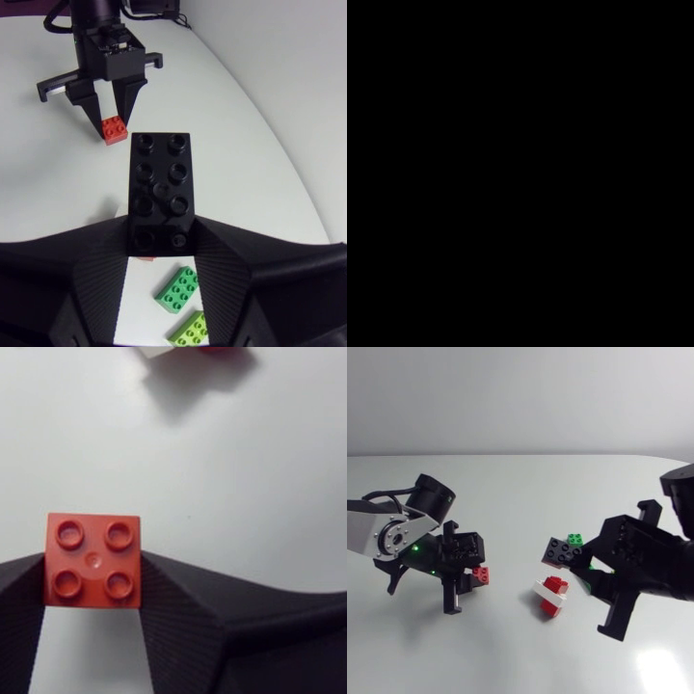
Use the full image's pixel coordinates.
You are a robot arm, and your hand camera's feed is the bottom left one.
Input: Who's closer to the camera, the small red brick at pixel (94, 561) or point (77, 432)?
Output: The small red brick at pixel (94, 561).
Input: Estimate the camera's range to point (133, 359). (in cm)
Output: Around 17.2cm.
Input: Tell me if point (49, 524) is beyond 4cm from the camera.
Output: Yes.
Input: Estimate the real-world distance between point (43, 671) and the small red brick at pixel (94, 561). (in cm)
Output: Around 9.3cm.
